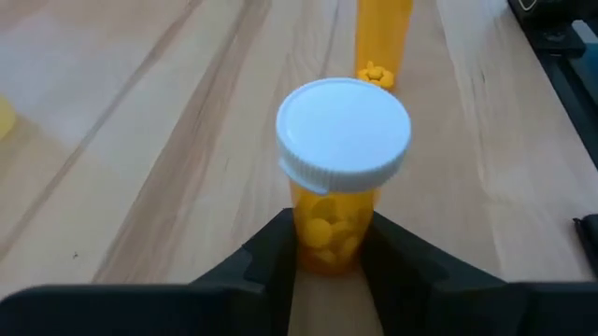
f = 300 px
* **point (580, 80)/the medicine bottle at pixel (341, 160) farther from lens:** point (580, 80)
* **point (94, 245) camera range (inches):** 4.5
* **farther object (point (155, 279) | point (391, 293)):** point (155, 279)
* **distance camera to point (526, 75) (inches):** 5.7
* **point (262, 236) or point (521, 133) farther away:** point (521, 133)
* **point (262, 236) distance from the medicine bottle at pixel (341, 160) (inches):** 1.5
